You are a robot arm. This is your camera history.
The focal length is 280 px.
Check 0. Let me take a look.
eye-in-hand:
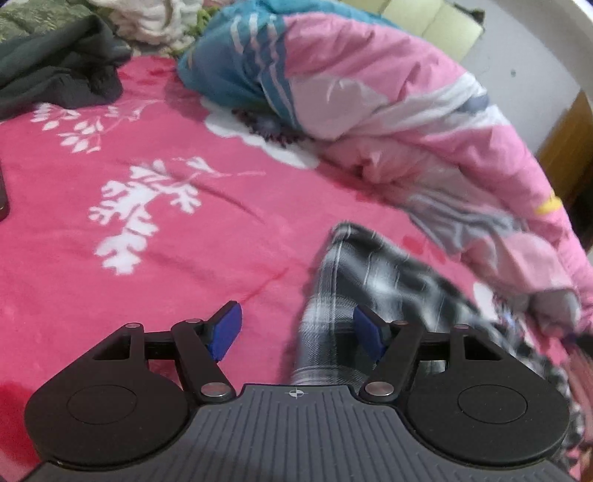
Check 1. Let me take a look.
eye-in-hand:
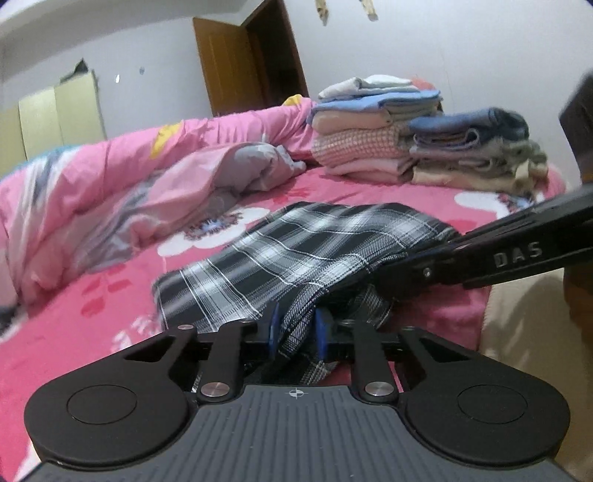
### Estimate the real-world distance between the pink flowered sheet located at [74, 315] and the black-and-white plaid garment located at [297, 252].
~36.5 cm

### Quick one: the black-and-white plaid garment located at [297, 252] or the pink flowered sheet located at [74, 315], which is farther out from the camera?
the pink flowered sheet

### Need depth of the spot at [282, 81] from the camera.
~235.6 cm

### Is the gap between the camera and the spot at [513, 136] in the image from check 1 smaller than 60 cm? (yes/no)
yes

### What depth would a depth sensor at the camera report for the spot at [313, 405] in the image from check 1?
~5.3 cm

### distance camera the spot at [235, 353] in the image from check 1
~7.8 cm

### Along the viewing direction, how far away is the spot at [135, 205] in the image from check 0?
~17.5 cm

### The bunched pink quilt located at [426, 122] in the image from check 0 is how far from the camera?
~34.3 cm

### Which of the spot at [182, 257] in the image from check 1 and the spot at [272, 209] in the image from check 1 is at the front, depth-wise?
the spot at [182, 257] in the image from check 1

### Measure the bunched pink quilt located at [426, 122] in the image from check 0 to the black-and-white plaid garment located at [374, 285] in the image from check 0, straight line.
~27.1 cm

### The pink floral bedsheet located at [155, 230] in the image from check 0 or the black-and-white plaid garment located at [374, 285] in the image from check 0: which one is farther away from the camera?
the black-and-white plaid garment

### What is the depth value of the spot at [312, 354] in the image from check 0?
~14.7 cm

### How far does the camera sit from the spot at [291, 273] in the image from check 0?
~20.7 cm

